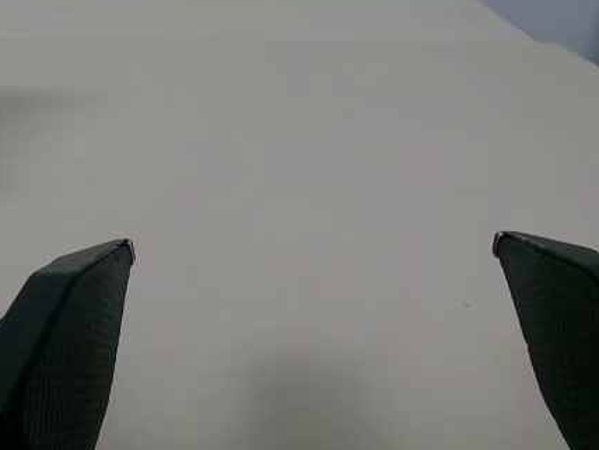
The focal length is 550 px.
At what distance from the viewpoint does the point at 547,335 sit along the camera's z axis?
9.0 cm

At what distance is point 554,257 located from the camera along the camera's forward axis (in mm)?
87

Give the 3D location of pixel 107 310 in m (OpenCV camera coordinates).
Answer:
(-0.031, 0.014, 0.088)

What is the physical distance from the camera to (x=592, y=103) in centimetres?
38.7

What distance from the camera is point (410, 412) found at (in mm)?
162

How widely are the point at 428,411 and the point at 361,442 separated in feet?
0.07

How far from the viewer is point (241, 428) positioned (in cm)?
15.3

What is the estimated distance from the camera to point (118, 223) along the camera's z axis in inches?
9.33

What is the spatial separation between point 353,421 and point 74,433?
4.03 inches

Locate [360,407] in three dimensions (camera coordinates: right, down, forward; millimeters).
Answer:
(17, 53, 163)

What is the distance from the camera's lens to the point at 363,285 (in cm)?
21.1

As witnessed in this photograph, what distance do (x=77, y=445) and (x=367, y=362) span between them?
4.57 inches

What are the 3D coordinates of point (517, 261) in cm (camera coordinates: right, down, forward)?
(3.8, 0.6, 10.0)

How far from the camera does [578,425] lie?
82 mm

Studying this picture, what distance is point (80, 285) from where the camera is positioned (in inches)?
2.96
